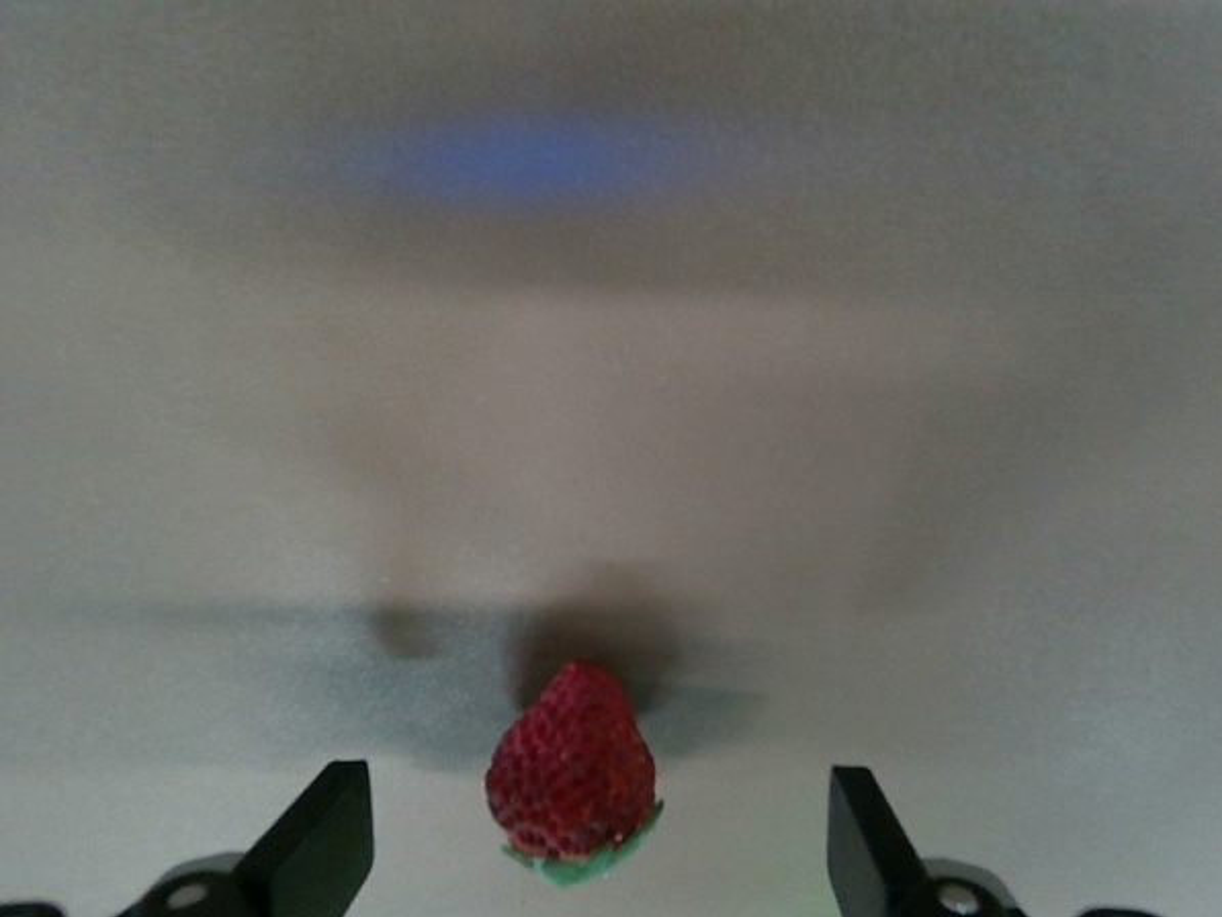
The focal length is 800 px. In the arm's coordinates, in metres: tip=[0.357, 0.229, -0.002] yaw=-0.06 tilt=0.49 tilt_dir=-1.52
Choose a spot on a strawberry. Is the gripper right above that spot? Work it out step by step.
Strawberry: at (570, 776)
Where the gripper would land: (607, 768)
Gap right in the image ≈ -0.006 m
Gap up in the image ≈ 0.029 m
Image right, in the arm's axes = (cos(yaw), sin(yaw)) = (cos(-0.06), sin(-0.06)) = (0.998, -0.060)
Image up, in the arm's axes = (-sin(yaw), cos(yaw)) = (0.060, 0.998)
Move = gap right × image right + gap up × image up = -0.006 × (0.998, -0.060) + 0.029 × (0.060, 0.998) = (-0.004, 0.029) m
Goal = tip + move = (0.357, 0.229) + (-0.004, 0.029) = (0.353, 0.258) m
Length of the move = √((-0.004)² + 0.029²) = 0.029 m
Lined up (within 0.02 m)? 0.029 ≥ 0.02, so no
